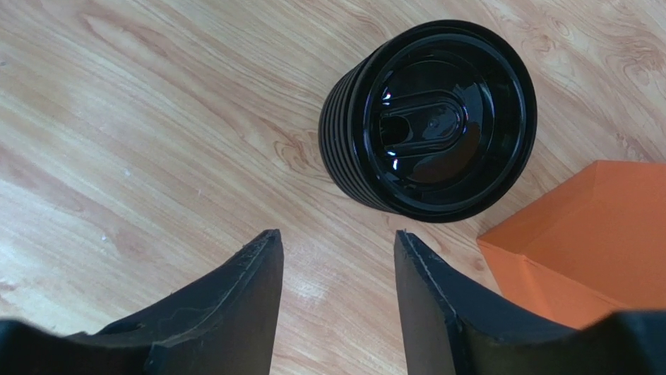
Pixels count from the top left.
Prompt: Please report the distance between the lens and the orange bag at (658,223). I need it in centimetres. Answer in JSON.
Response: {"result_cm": 21.7}

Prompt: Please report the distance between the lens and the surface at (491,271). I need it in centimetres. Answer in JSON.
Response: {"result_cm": 31.3}

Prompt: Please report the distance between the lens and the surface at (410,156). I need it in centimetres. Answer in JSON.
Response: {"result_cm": 21.6}

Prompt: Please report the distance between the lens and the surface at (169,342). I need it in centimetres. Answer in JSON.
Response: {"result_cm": 6.0}

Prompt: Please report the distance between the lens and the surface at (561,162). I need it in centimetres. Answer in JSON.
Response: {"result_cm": 31.8}

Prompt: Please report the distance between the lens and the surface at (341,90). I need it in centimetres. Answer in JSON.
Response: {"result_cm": 22.3}

